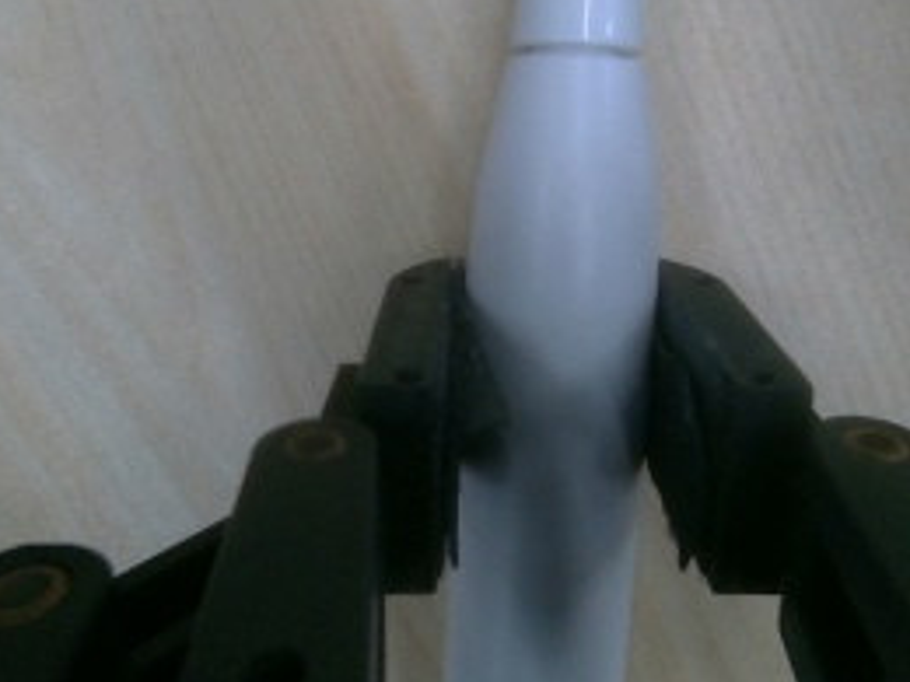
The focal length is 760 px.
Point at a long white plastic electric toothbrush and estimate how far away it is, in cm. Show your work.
Location: (565, 229)
Endpoints: (471, 265), (656, 275)
Apparent size = √((656 − 471)² + (275 − 265)²) = 185 px
True size ≈ 2.1 cm
Depth = focal length × true size / apparent size = 760 × 2.1 / 185 = 8.6 cm
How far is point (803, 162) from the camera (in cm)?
10.8
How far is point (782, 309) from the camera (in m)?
0.112
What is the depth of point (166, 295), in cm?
11.1
